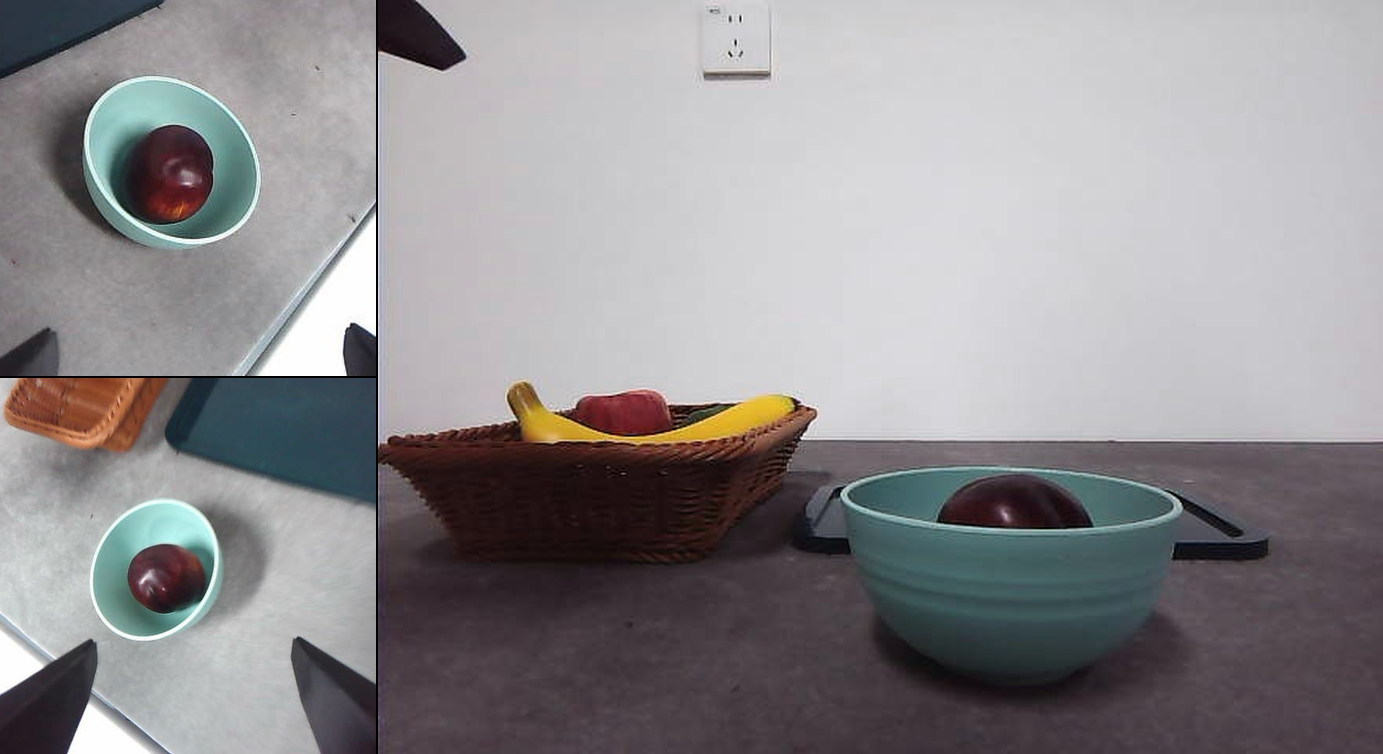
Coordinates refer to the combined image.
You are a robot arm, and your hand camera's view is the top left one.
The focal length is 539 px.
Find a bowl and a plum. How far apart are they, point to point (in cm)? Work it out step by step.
Bowl: pixel (107, 121), depth ≈ 36.1 cm
Plum: pixel (169, 174), depth ≈ 33.9 cm
Offset across the image ≈ 5.6 cm
Depth offset = 36.1 - 33.9 = 2.2 cm
Distance = √(offset across the image² + depth offset²) = √(5.6² + 2.2²) = 6.0 cm
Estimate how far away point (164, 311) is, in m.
0.356
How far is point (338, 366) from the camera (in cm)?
39.7
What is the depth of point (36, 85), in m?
0.384
